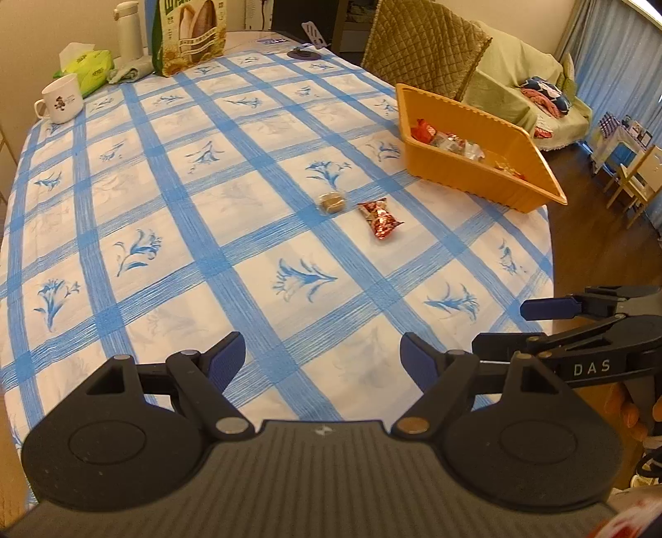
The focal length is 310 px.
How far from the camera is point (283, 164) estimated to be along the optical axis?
14.95 inches

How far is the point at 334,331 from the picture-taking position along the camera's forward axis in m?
0.26

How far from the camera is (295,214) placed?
333mm

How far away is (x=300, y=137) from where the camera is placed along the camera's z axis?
1.387 feet

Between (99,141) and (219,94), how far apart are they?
0.762 ft

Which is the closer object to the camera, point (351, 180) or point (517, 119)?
point (351, 180)

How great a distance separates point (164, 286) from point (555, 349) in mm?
308

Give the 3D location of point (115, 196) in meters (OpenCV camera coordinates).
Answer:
(-0.258, -0.081, 0.316)

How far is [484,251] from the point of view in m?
0.34

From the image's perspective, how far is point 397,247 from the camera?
1.067 feet

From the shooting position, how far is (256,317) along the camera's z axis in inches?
10.18

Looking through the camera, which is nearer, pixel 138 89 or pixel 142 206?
pixel 142 206

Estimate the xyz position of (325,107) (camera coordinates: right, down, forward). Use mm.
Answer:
(5, -268, 490)

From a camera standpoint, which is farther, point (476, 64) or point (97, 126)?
point (476, 64)

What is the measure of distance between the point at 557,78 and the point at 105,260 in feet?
14.41

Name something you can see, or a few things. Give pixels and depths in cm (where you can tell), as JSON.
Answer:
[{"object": "white bottle", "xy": [129, 29], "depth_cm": 50.8}, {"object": "red wrapped snack", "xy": [380, 214], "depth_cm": 32.9}, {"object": "large sunflower-seed bag", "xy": [190, 37], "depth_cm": 49.9}, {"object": "white mug", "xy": [62, 99]}, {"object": "green tissue pack", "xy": [89, 70]}, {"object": "quilted chair", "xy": [421, 45], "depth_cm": 82.4}]

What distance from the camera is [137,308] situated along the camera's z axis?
24.4 cm

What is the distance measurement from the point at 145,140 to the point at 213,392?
450 mm
